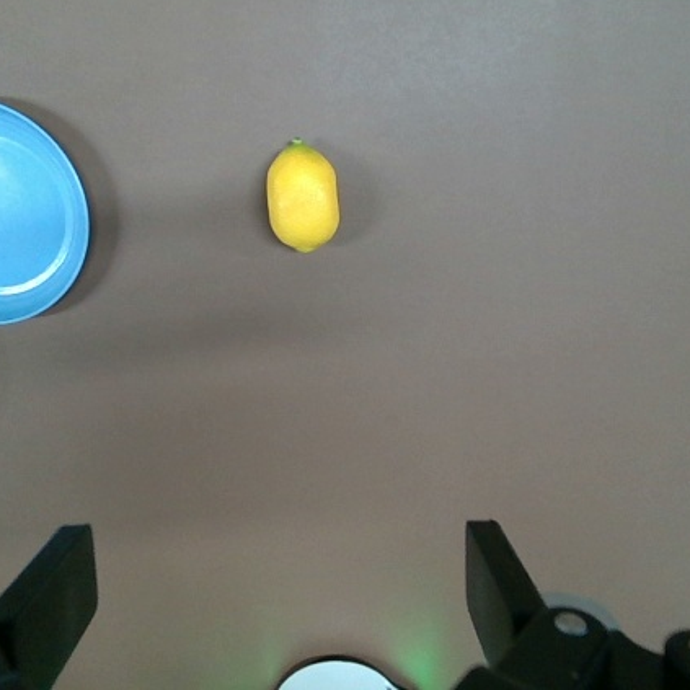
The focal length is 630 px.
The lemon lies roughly 37 centimeters from the fingertips.
